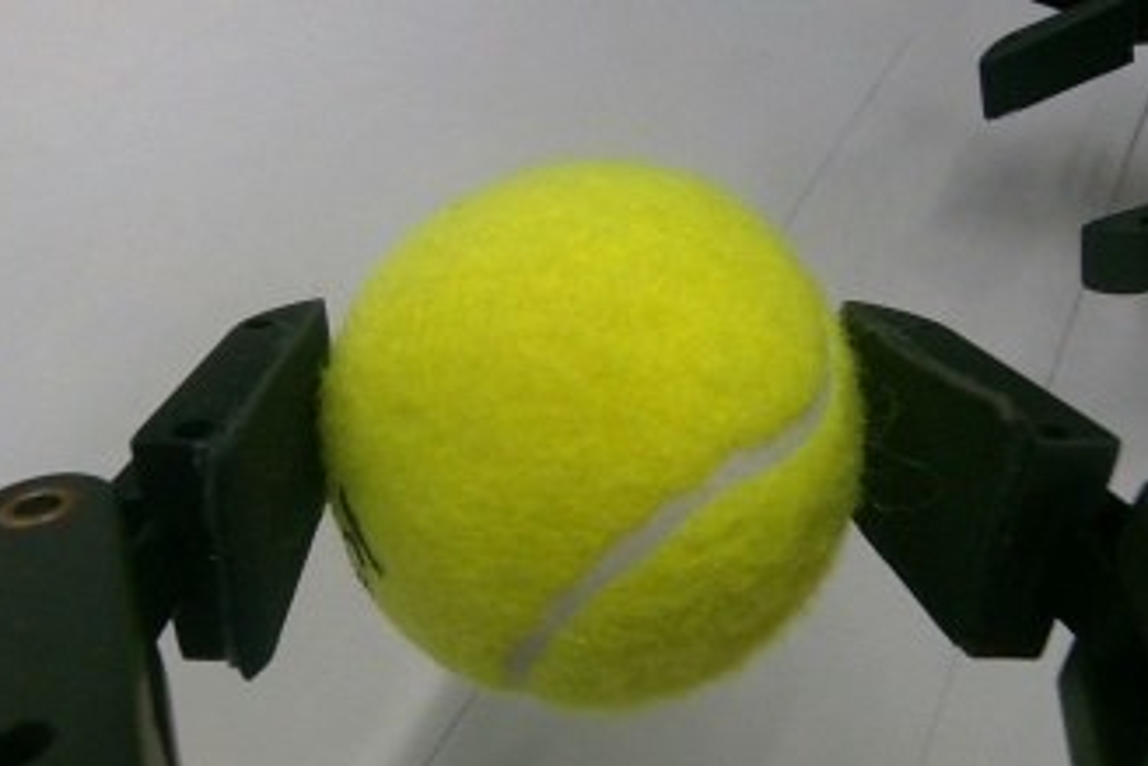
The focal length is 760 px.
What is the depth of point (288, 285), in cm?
22.6
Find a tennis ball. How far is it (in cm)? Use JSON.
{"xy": [589, 403], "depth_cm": 7.7}
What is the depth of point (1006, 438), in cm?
7.7
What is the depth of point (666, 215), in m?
0.086
